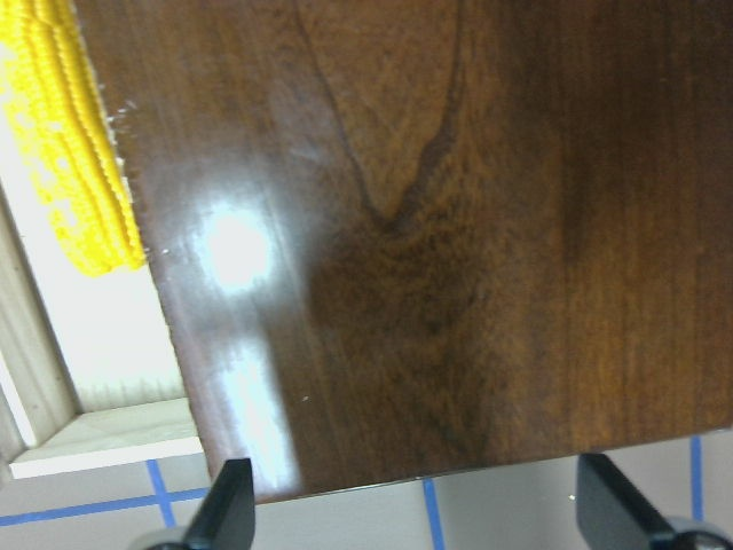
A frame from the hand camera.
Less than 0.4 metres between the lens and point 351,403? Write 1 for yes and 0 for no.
1
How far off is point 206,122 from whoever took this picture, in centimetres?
It's about 20.7 centimetres away.
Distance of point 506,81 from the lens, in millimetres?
Depth: 206 millimetres.
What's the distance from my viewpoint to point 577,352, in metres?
0.233 metres or so.
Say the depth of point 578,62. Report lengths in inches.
That's 8.0 inches.
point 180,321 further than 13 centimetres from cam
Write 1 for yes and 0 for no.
1
